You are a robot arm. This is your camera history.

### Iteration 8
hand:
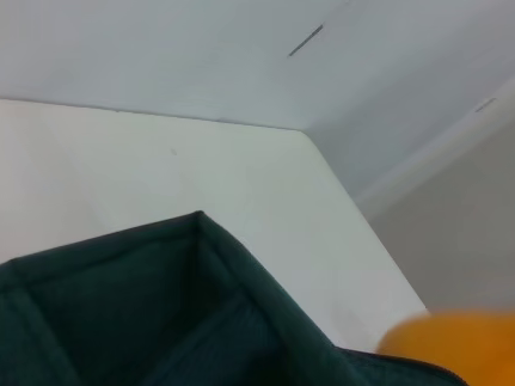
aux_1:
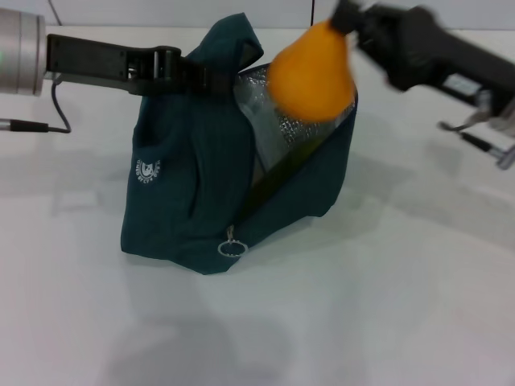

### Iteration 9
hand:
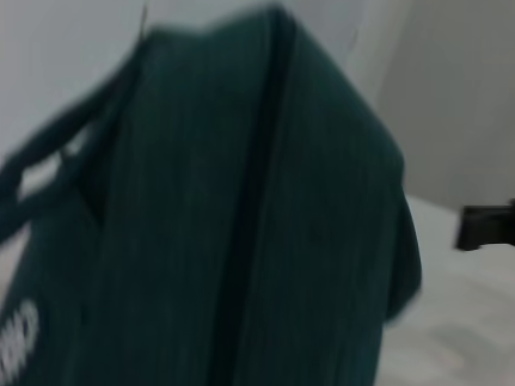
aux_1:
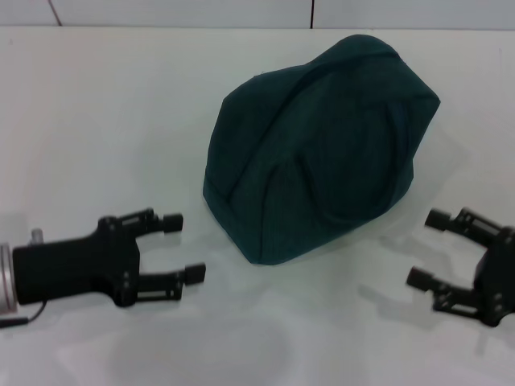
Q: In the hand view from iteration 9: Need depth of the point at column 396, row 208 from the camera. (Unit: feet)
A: 1.0 ft
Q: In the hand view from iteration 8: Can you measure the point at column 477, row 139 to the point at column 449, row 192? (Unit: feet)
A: 0.4 ft
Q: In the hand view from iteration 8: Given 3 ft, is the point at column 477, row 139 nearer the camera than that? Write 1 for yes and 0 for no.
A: 0
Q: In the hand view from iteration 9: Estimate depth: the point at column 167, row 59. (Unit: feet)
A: 0.9 ft
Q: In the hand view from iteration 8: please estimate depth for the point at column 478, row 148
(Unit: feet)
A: 4.8 ft
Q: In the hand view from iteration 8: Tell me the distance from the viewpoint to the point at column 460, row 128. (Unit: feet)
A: 4.2 ft
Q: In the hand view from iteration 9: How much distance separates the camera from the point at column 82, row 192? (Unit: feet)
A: 0.9 ft
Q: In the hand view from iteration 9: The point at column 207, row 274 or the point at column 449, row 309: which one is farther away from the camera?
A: the point at column 449, row 309
